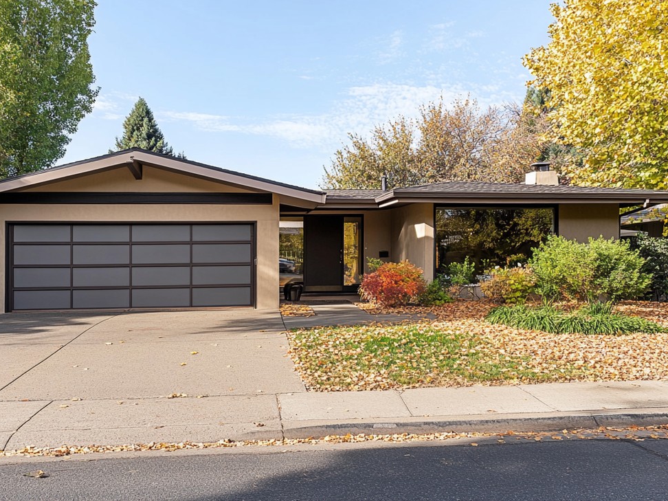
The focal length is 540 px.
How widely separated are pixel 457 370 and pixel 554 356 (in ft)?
5.78

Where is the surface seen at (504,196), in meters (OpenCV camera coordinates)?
(4.18, -1.32, 13.65)

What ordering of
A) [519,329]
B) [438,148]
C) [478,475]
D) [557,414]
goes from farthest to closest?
[438,148]
[519,329]
[557,414]
[478,475]

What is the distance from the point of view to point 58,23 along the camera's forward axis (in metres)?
18.1

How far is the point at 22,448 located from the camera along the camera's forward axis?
448 cm

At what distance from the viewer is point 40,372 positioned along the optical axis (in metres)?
6.89

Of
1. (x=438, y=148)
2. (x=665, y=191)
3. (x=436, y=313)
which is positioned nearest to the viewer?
(x=436, y=313)

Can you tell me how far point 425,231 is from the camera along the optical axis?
1426 cm

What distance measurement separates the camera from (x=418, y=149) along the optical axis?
30.1m

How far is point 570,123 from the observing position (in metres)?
17.7

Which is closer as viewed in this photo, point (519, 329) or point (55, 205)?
point (519, 329)

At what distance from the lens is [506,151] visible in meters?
29.8

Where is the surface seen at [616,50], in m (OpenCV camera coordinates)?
(8.22, -5.85, 16.45)

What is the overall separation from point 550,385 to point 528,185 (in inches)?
398

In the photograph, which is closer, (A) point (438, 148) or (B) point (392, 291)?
(B) point (392, 291)

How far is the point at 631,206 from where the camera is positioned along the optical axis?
54.4 ft

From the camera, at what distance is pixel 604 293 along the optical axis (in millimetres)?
12942

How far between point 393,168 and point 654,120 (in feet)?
52.2

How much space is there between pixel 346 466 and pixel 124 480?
5.50 ft

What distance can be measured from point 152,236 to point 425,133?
796 inches

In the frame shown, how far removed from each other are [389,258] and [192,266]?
22.4 ft

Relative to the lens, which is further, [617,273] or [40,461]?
[617,273]

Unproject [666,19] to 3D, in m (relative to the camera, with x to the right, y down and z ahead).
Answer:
(8.59, -5.99, 14.68)
